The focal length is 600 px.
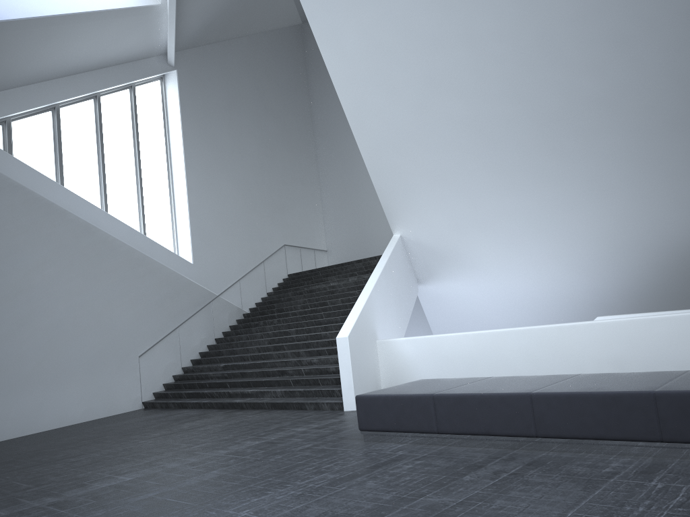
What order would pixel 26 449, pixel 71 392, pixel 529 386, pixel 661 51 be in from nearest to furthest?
pixel 529 386 → pixel 661 51 → pixel 26 449 → pixel 71 392

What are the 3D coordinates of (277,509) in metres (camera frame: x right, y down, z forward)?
(-0.55, 2.06, 4.89)

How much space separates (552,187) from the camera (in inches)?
464

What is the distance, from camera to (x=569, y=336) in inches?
373

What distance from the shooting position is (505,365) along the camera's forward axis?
1020 cm

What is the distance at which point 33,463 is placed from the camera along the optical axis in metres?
8.46

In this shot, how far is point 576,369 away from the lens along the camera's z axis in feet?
30.8

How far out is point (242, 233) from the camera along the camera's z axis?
19.6 metres

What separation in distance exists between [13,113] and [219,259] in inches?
282

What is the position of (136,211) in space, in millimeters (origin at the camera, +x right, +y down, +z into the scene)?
(-5689, -1277, 16301)

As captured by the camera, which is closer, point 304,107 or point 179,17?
point 179,17

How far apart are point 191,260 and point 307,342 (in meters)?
5.17

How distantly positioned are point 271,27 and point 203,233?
9.88 metres

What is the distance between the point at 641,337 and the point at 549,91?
4267 millimetres

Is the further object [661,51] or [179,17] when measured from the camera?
[179,17]

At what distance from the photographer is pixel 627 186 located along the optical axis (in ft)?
35.6

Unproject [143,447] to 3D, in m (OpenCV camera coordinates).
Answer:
(-2.96, 2.78, 8.79)

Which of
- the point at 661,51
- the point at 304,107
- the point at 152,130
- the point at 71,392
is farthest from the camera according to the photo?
the point at 304,107

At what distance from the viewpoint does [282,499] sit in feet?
17.0

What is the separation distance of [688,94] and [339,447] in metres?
7.20

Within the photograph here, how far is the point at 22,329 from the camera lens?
12.1m

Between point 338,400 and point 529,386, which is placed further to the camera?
point 338,400

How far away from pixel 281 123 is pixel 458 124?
1258 centimetres
